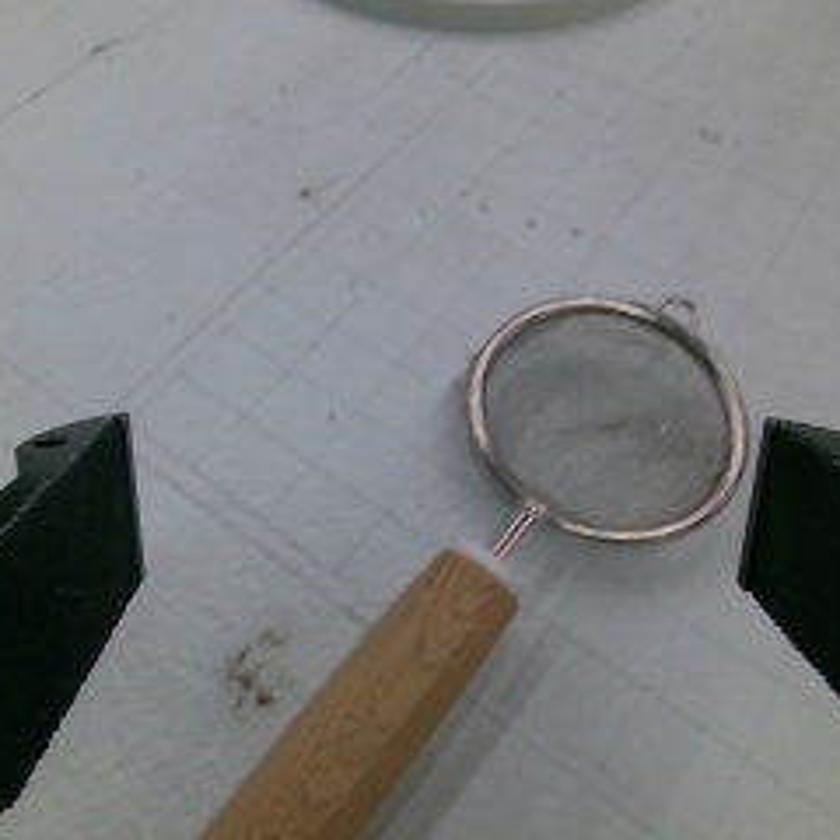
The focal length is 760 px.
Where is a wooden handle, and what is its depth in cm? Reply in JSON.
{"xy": [379, 698], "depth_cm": 15.0}
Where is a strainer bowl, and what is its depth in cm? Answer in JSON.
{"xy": [607, 421], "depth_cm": 20.8}
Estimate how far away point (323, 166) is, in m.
0.263
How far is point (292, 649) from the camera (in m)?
0.174
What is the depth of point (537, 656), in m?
0.174
